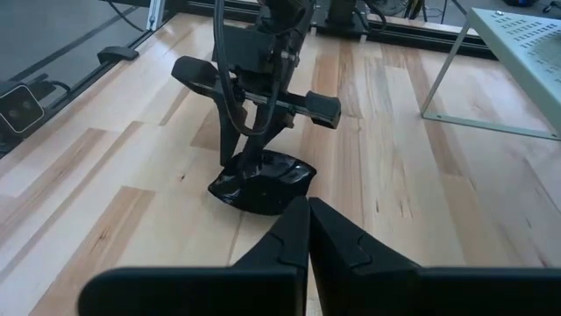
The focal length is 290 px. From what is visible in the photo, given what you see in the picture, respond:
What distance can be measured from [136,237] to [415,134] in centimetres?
36.8

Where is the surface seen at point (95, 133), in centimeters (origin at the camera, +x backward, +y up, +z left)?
(-34.7, 3.5, 22.8)

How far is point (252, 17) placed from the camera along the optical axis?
647 millimetres

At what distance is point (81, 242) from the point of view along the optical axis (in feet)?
0.819

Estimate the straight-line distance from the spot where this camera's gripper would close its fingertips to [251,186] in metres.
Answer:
0.176

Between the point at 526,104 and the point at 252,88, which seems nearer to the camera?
the point at 252,88

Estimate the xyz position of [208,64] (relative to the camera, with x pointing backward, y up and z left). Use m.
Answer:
(-0.300, 0.104, 0.078)

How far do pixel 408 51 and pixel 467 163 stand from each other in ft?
1.106

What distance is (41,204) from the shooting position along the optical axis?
0.272m

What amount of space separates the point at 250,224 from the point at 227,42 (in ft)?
0.547

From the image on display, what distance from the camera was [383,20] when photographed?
0.630 metres

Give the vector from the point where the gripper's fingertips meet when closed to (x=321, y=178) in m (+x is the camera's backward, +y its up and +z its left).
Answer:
(-0.218, 0.000, -0.035)

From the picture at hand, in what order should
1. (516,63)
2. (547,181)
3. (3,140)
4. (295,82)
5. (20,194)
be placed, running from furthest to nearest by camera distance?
(295,82), (547,181), (3,140), (20,194), (516,63)

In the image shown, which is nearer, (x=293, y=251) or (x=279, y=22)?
(x=293, y=251)

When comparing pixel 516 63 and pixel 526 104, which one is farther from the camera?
pixel 526 104

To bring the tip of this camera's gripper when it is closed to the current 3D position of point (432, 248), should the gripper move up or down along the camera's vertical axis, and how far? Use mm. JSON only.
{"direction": "down", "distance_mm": 65}

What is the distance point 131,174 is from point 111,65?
0.844ft

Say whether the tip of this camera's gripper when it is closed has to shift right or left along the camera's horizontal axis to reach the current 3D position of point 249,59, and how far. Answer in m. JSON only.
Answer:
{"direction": "left", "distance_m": 0.038}

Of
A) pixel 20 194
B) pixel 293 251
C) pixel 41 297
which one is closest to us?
pixel 293 251

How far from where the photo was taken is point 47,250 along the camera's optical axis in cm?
24.2

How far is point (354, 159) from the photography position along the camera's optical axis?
0.355 meters

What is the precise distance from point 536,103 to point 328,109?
0.157 m

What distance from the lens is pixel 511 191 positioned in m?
0.338

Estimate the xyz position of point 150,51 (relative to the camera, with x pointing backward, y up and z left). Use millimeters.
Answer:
(-506, 199, 235)

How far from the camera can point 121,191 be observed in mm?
291

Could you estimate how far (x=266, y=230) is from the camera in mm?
275
